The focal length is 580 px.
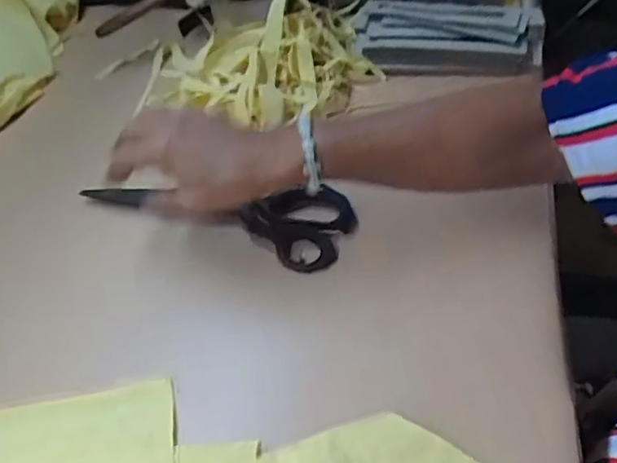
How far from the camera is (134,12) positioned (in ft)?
1.958

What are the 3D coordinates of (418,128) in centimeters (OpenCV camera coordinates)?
(7.4, -6.9, 38.6)

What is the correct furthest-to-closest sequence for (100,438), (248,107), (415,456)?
(248,107), (100,438), (415,456)

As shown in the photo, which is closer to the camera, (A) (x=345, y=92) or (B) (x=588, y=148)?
(B) (x=588, y=148)

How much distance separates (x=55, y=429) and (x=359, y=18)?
480 millimetres

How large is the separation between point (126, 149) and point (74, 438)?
19.0cm

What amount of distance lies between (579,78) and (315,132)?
0.542 feet

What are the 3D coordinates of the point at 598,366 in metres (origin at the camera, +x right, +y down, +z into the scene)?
(0.412, 0.192, 0.805)

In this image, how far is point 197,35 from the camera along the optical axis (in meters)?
0.687

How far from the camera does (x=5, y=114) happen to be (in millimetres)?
597

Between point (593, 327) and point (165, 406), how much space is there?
678mm

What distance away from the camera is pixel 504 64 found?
55.5 centimetres

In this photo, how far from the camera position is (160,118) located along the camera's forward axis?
1.280ft

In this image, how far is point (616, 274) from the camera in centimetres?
80.0

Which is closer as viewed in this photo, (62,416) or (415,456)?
(415,456)

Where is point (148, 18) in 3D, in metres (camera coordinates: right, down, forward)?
(-0.171, -0.229, 0.628)

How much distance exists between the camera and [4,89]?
591mm

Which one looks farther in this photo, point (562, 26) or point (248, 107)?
point (562, 26)

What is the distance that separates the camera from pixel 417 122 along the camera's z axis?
0.387m

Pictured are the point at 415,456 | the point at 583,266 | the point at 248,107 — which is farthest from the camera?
the point at 583,266

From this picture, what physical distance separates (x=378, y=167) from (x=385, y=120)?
33mm

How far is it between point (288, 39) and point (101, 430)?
0.376 meters

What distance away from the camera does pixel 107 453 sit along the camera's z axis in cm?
36.1
